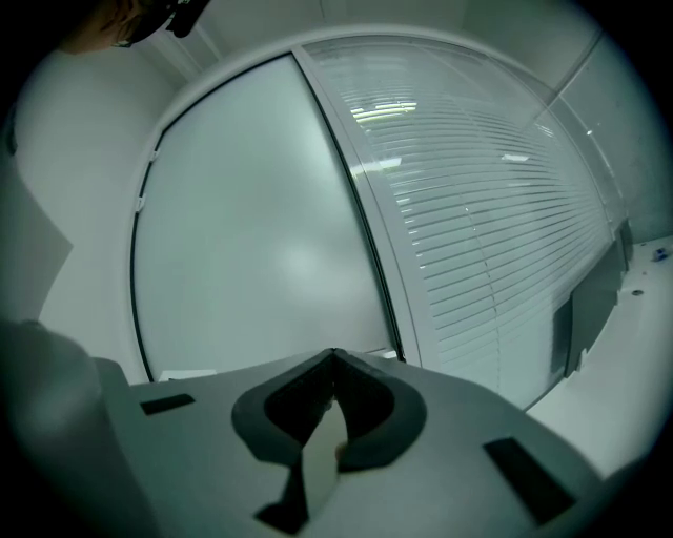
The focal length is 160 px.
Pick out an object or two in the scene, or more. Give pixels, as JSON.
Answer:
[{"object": "frosted glass door", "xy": [263, 220]}]

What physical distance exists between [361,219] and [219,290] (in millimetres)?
338

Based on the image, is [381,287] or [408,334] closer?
[408,334]

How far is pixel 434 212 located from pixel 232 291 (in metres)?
0.428

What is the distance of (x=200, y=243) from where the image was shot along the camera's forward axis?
32.9 centimetres

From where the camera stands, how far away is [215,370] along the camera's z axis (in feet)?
0.970

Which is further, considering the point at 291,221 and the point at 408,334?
the point at 291,221

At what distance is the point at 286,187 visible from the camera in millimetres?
305

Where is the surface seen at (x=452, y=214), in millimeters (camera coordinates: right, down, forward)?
(218, -101, 249)

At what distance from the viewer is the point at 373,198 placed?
0.248 m

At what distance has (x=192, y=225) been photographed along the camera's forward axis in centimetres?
34.0

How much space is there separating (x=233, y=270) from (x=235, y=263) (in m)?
0.016

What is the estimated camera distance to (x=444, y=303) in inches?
9.38

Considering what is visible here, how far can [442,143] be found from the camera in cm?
26.2

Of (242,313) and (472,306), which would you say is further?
(242,313)

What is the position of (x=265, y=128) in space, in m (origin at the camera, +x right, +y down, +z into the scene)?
(-0.194, -0.389, 0.335)

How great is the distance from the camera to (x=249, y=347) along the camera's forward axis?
289 millimetres

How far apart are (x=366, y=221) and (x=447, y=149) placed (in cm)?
26.9
